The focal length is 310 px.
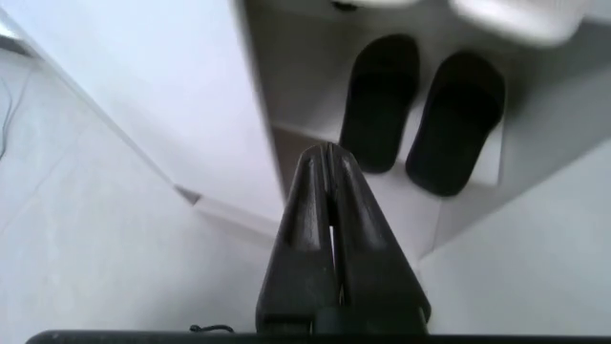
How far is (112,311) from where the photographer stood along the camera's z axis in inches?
29.88

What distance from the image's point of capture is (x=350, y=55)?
0.482 meters

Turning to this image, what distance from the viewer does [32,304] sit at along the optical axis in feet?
2.561

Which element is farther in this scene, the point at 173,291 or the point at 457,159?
the point at 173,291

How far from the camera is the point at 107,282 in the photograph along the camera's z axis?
786 millimetres

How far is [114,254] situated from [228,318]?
1.133 ft

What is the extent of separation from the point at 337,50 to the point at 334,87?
6.7 centimetres

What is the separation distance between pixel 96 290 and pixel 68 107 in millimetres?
602

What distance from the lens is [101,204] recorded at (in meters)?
0.845

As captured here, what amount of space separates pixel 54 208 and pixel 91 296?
27.1 centimetres

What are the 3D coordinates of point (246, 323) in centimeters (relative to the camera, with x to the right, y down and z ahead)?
(-13.0, 35.9, 72.2)

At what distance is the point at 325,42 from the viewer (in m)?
0.496

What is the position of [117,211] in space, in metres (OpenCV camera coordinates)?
(-0.495, 0.113, 0.830)

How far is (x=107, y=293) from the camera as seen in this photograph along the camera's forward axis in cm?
77.5

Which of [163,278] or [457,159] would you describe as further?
[163,278]

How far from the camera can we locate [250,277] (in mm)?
753
